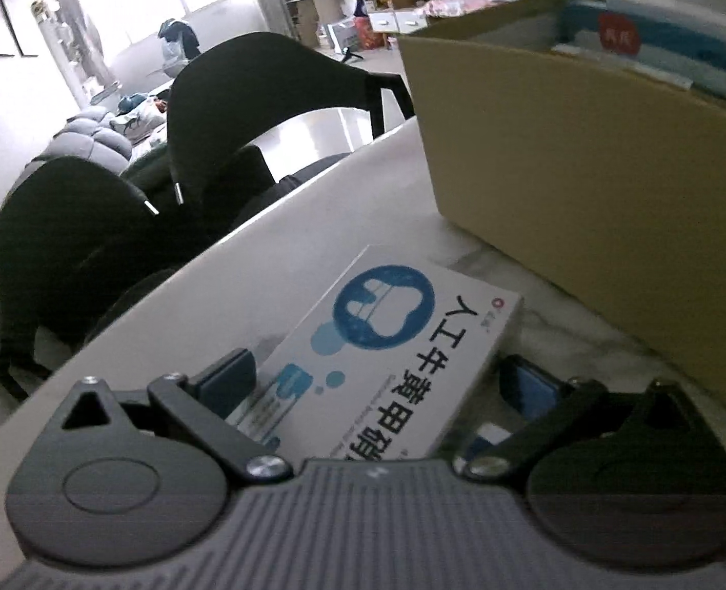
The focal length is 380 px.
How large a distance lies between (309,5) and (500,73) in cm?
439.2

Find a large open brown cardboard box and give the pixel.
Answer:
(605,165)

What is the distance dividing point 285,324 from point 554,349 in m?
0.143

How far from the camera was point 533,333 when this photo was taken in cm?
16.7

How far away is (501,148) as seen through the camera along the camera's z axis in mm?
146

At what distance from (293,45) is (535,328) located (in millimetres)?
870

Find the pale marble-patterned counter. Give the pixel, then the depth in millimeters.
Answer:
(554, 328), 165 millimeters

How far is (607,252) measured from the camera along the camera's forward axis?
13.1cm

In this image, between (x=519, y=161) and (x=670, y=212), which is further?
(x=519, y=161)

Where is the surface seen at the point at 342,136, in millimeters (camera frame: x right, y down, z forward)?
(-121, -881, 2005)

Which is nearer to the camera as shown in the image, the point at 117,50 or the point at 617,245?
the point at 617,245

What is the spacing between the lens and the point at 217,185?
82.0cm

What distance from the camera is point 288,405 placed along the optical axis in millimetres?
127

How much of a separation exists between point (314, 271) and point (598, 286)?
16.2 centimetres

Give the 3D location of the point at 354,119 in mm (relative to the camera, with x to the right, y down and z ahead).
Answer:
(-60, -1042, 2113)

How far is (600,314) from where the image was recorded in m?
0.157

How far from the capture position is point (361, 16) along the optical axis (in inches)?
110.62

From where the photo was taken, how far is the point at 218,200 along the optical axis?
0.826 m

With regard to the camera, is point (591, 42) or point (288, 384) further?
point (591, 42)

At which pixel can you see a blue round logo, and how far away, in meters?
[384,306], 0.143 meters
